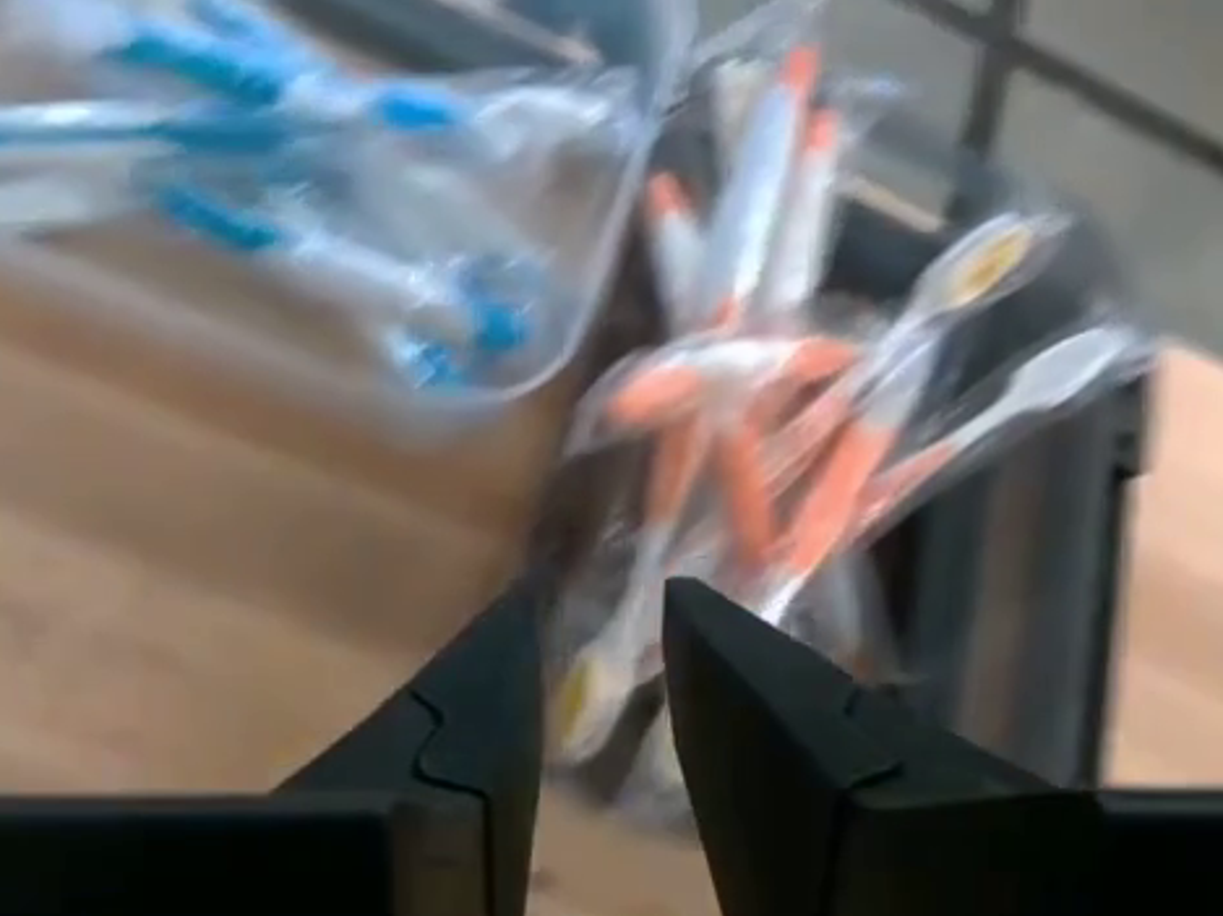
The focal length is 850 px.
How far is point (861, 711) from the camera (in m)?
0.069
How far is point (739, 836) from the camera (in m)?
0.078
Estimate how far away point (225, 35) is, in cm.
20.8
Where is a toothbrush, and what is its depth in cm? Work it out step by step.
Pixel: (329, 267)
Opposite edges: (327, 302), (347, 240)
Size in pixels = √((347 - 327)² + (302 - 240)²) = 65 px
True size ≈ 1.6 cm
Depth = focal length × true size / size in pixels = 850 × 1.6 / 65 = 20.9 cm
